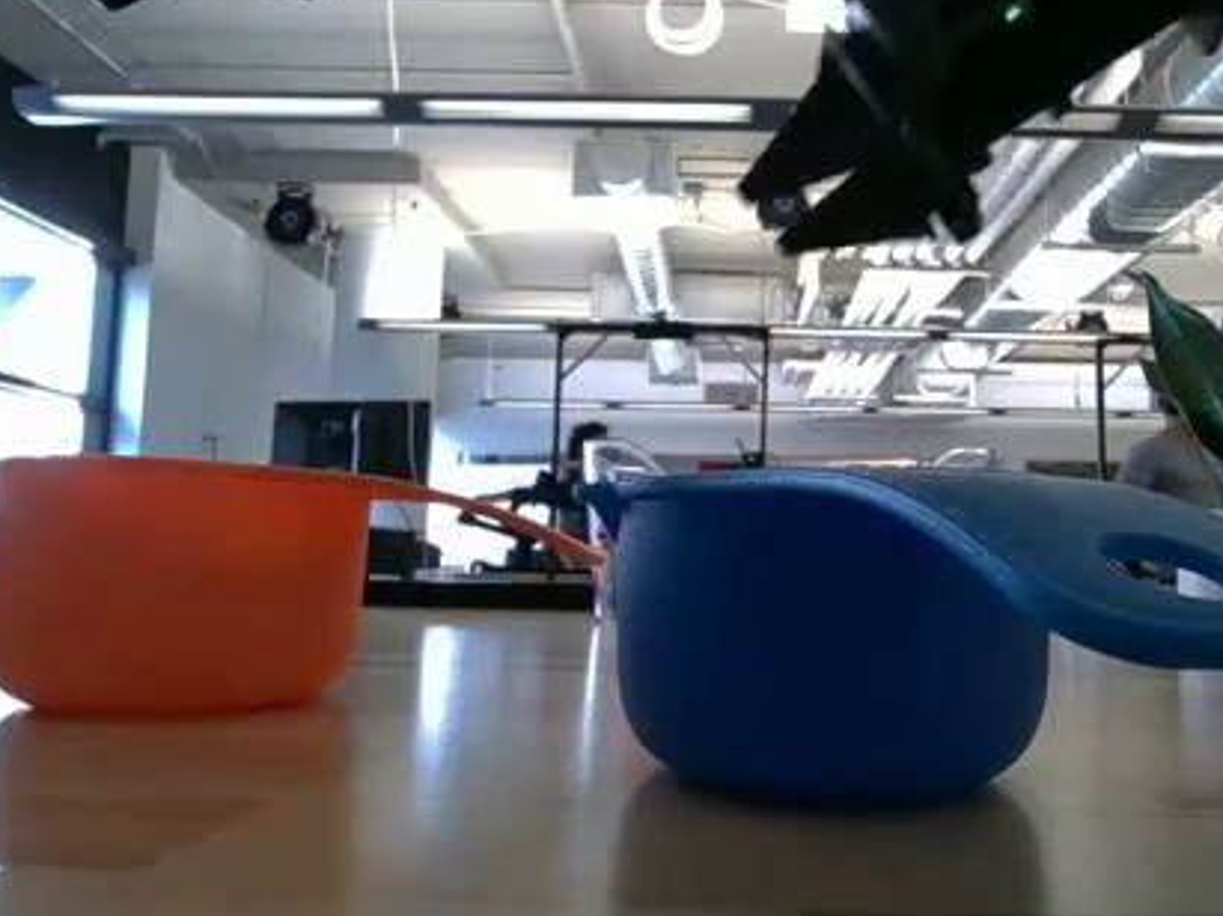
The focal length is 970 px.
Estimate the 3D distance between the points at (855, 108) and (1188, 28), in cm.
15.5
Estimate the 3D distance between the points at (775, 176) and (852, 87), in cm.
4.8
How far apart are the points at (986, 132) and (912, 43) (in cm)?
8.9
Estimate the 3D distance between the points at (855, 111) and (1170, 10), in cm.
14.0
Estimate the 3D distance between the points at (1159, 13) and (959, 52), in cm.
8.4
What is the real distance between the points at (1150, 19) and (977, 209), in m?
0.111
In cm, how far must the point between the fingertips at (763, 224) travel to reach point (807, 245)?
3.1
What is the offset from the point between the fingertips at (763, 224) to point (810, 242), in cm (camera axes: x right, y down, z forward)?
2.4, 0.4, 2.1
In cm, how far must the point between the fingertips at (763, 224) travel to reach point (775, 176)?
4.0
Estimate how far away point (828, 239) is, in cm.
48.0
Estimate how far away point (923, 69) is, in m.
0.357
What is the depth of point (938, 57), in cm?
35.5
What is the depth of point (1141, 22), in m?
0.408
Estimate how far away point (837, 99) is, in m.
0.412
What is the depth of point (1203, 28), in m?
0.413
